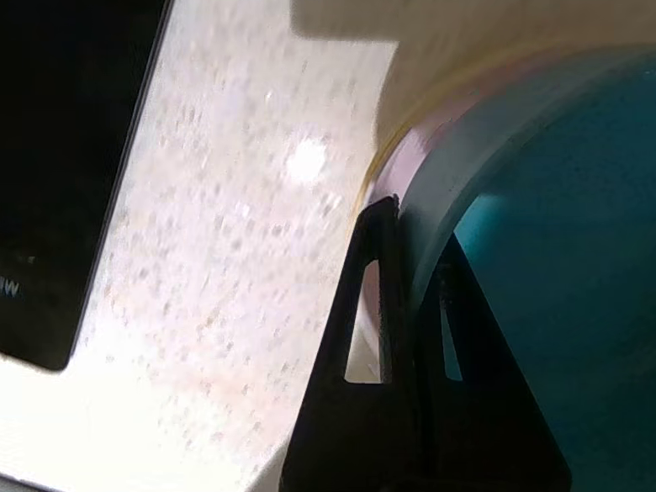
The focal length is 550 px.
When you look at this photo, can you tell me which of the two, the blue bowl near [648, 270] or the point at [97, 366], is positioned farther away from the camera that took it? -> The point at [97, 366].
